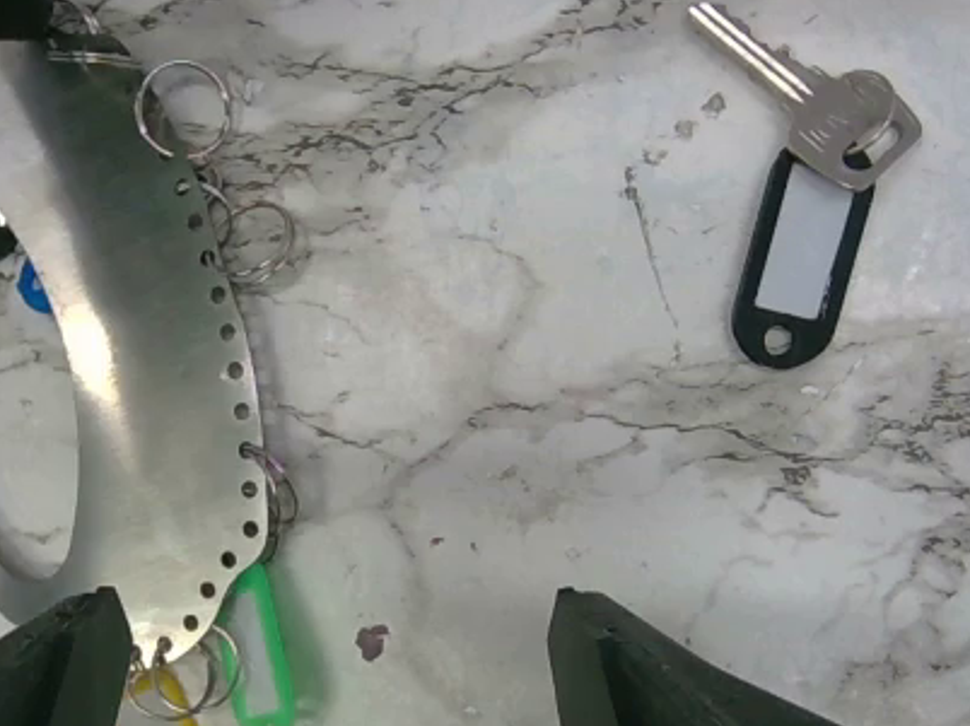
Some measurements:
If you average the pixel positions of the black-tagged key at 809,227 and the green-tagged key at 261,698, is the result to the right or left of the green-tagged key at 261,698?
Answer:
right
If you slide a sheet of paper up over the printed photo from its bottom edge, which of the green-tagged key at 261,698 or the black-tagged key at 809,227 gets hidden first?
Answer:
the green-tagged key
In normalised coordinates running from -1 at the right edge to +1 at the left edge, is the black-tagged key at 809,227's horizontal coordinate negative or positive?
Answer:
negative
